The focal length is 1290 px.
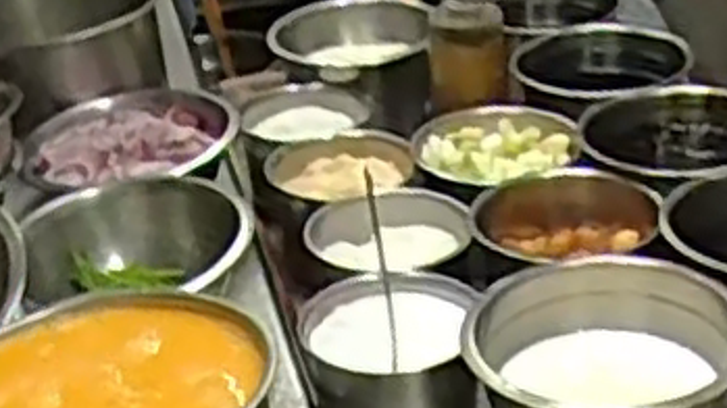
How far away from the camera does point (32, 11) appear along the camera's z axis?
115.4cm

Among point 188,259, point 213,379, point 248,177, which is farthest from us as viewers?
point 248,177

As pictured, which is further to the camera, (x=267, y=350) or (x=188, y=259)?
(x=188, y=259)

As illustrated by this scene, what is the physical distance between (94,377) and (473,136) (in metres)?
0.496

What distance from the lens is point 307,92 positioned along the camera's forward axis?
3.859ft

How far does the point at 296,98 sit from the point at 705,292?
0.481 metres

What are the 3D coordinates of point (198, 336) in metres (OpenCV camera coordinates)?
(-0.087, 0.070, 0.689)

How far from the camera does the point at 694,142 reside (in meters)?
1.050

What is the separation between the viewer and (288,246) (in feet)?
3.531

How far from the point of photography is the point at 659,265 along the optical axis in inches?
32.97

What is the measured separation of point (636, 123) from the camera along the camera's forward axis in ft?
3.482

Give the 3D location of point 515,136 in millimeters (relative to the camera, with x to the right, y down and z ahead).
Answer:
(127, -56, 1075)

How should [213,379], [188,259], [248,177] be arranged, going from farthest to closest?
[248,177], [188,259], [213,379]

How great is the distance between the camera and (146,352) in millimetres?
685

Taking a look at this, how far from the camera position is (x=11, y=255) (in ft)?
2.638

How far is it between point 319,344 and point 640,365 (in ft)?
0.711

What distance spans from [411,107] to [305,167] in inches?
7.81

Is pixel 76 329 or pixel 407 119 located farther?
pixel 407 119

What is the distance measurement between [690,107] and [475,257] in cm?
26.5

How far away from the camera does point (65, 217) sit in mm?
899

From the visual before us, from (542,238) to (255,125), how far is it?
0.298 metres

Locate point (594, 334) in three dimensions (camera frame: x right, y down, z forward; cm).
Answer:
(15.2, 8.5, 84.0)

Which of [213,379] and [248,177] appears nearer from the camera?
[213,379]
